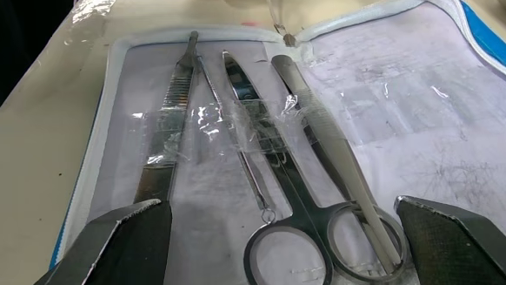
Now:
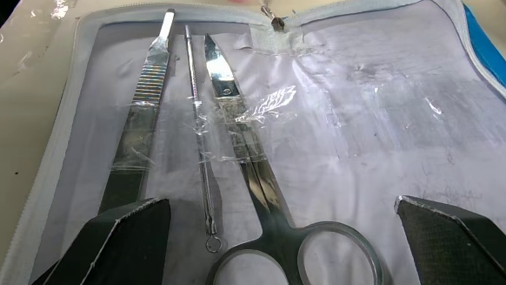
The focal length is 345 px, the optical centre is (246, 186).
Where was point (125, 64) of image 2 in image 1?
[153, 77]
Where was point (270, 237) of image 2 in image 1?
[300, 216]
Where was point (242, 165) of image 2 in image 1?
[267, 155]
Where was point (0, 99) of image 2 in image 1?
[41, 114]
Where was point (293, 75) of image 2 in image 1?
[306, 81]
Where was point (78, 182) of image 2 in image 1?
[117, 177]
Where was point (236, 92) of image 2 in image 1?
[256, 97]
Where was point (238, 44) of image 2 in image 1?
[254, 58]
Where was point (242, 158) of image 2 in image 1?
[267, 149]
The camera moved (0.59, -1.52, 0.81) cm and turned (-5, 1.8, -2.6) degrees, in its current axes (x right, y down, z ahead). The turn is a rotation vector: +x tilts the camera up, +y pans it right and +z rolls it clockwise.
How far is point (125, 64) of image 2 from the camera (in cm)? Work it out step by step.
Same point in image 1: (153, 77)
Lens distortion: small
Corrected for the turn = (153, 77) rotated by (5, -1.8, 2.6) degrees = (144, 37)
Disparity in y = 37 − 64 = -27 px
Pixels from centre = 37 − 186 = -149 px
Depth = (focal length × move down − pixels from centre × move ahead) / disparity = (345 × (-1.52) − (-149) × 0.81) / (-27) = (-524.4 − (-120.69)) / (-27) = -403.71 / (-27) = 15.0 cm
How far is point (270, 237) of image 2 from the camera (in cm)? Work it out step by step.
Same point in image 1: (300, 216)
Lens distortion: small
Corrected for the turn = (300, 216) rotated by (5, -1.8, 2.6) degrees = (288, 188)
Disparity in y = 188 − 237 = -49 px
Pixels from centre = 188 − 186 = 2 px
Depth = (focal length × move down − pixels from centre × move ahead) / disparity = (345 × (-1.52) − 2 × 0.81) / (-49) = (-524.4 − 1.62) / (-49) = -526.02 / (-49) = 10.7 cm
